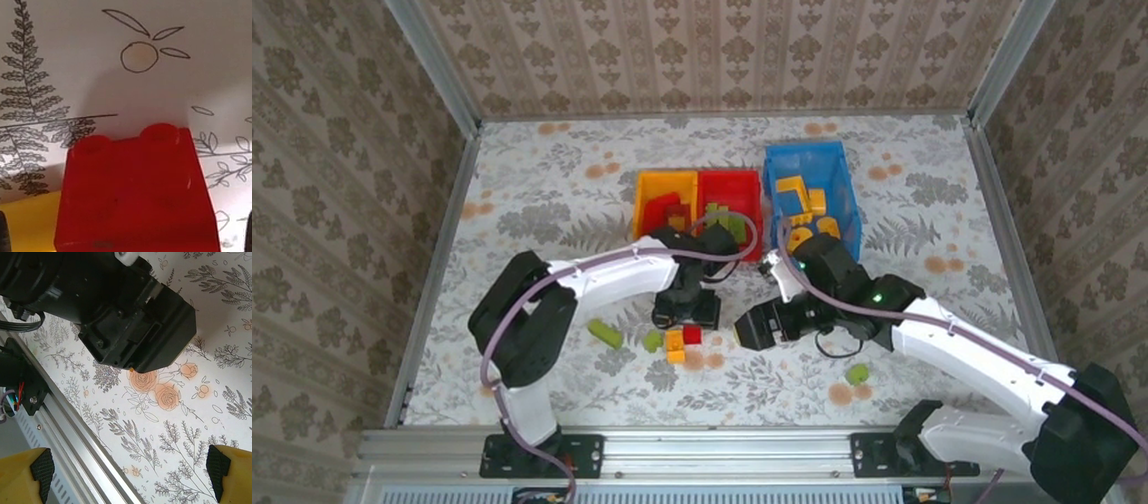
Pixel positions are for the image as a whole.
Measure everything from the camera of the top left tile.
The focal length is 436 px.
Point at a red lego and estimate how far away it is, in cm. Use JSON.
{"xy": [137, 239], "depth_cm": 8.2}
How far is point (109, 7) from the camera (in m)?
0.10
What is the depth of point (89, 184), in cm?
9.2
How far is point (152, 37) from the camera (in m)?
0.10
